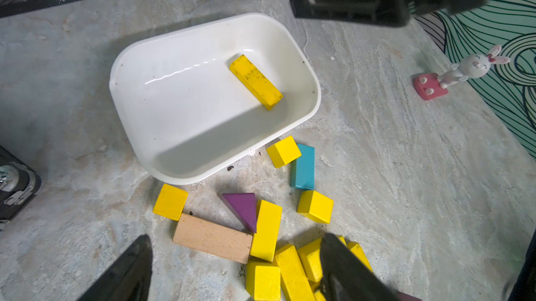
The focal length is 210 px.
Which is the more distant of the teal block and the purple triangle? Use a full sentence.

Between the teal block and the purple triangle, the greater distance from the camera belongs to the teal block.

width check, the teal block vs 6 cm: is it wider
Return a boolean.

false

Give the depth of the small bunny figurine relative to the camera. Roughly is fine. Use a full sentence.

Seen from the camera, the small bunny figurine lies at a depth of 39 cm.

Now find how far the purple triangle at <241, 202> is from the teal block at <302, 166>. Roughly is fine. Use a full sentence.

In the real scene, the teal block at <302, 166> and the purple triangle at <241, 202> are separated by 10 cm, point to point.

